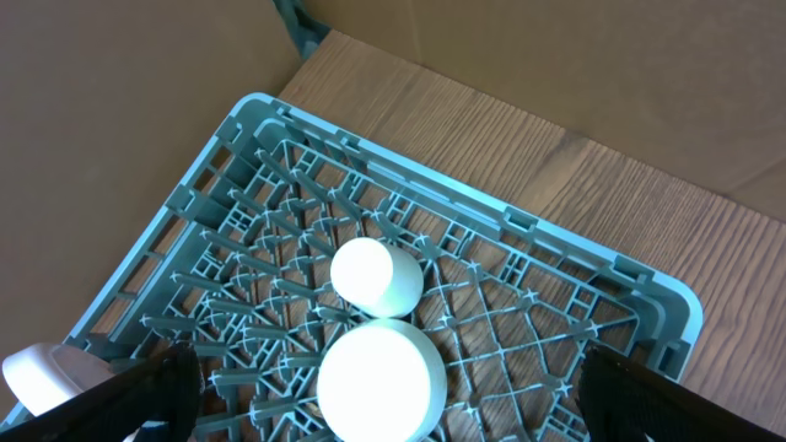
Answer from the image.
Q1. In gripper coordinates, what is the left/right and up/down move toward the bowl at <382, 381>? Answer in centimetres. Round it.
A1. 1 centimetre to the left, 19 centimetres down

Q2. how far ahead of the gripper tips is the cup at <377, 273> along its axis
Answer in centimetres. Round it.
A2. Roughly 22 centimetres

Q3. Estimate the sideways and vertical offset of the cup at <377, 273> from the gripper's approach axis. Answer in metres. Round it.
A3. 0.01 metres to the left, then 0.11 metres down

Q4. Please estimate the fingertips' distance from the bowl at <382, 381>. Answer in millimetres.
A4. Roughly 262 millimetres

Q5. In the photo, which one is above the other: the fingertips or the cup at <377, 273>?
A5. The cup at <377, 273>

